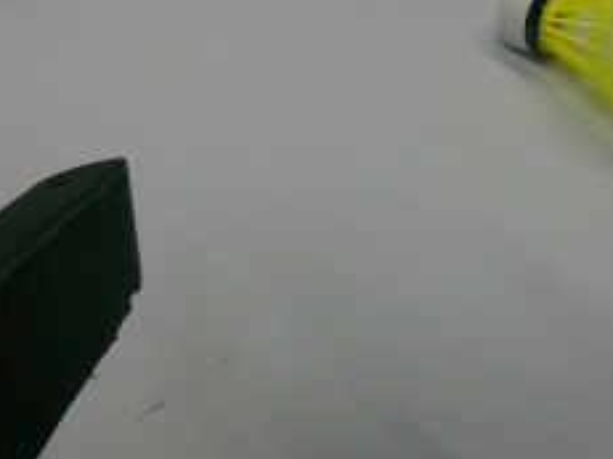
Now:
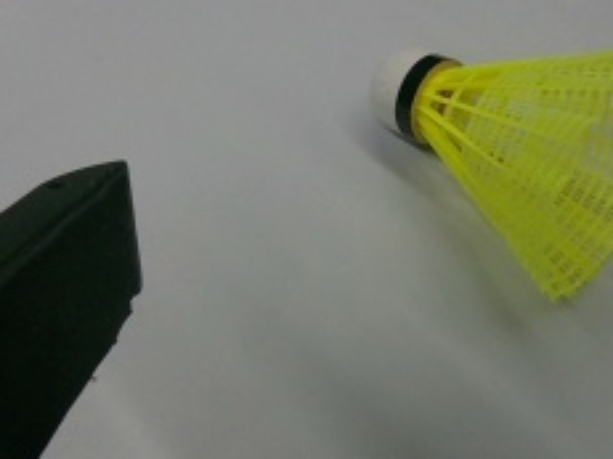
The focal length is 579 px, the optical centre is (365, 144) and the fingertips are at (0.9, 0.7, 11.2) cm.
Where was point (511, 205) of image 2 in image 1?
out of view
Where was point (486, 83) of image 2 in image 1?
[592, 3]
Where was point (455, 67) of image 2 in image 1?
out of view
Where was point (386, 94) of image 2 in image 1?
[516, 16]
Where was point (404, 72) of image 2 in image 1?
[529, 1]
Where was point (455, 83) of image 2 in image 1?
[568, 6]
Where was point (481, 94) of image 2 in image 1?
[589, 11]
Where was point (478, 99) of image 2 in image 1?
[587, 15]
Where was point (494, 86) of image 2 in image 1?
[598, 4]
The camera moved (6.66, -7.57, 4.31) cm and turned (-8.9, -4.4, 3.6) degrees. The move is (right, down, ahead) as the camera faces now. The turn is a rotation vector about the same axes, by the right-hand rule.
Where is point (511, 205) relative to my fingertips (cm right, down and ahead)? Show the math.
Same point in image 1: out of view, so can't triangulate
Estimated depth ≈ 14.8 cm
Right of the camera = (x - centre x) · depth / focal length = (511 - 365) · 14.8 / 579 = 3.7 cm
Down from the camera = (y - centre y) · depth / focal length = (205 - 144) · 14.8 / 579 = 1.6 cm
From the fingertips = (right, down, depth) - fingertips = (3.7, 1.6, 14.8) - (0.9, 0.7, 11.2) = (2.8, 0.9, 3.6) cm
Between the fingers? no
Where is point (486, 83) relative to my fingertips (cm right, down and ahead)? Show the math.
Same point in image 1: (592, 3)
Lens distortion: small
Without the rotation = (592, 3) rotated by (8.9, 4.4, -3.6) degrees = (646, -121)
Shift in y = -121 - 83 = -204 px
Pixels from centre = -121 - 144 = -265 px
Depth = (focal length · move down - pixels from centre · move ahead) / shift = (579 · (-7.57) - (-265) · 4.31) / (-204) = (-4383.03 - (-1142.15)) / (-204) = -3240.88 / (-204) = 15.9 cm
Right of the camera = (x - centre x) · depth / focal length = (486 - 365) · 15.9 / 579 = 3.3 cm
Down from the camera = (y - centre y) · depth / focal length = (83 - 144) · 15.9 / 579 = -1.7 cm
From the fingertips = (right, down, depth) - fingertips = (3.3, -1.7, 15.9) - (0.9, 0.7, 11.2) = (2.4, -2.4, 4.7) cm
Between the fingers? no
